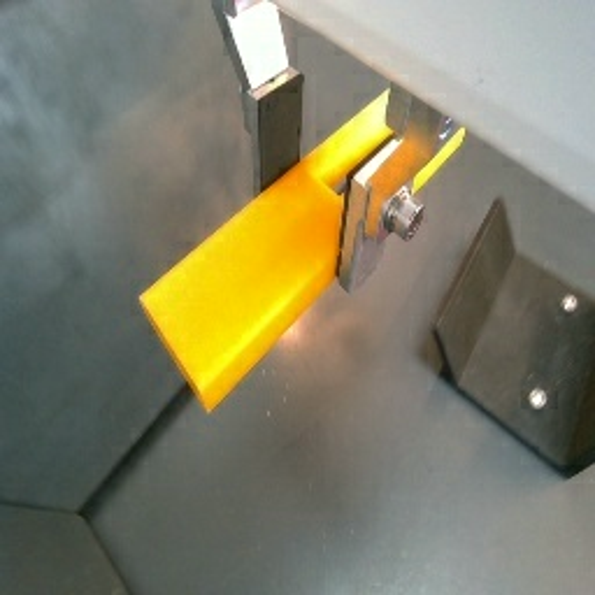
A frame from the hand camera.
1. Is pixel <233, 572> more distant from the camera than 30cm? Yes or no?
no
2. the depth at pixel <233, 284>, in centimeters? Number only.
12.9
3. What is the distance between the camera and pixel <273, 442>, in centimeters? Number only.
24.2
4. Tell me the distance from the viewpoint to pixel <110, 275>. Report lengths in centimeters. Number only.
23.0
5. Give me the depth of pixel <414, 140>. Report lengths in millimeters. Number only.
106
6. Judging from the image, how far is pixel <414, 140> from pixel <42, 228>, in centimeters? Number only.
21.1
